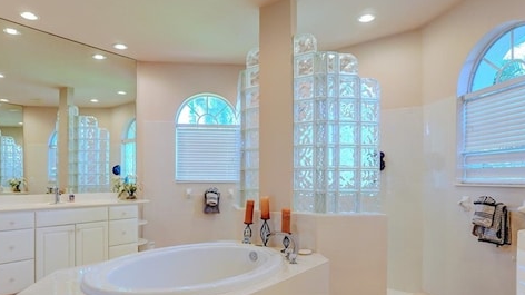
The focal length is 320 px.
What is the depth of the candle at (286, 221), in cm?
249.2
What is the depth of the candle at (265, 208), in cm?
256.2
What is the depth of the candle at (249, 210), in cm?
258.6
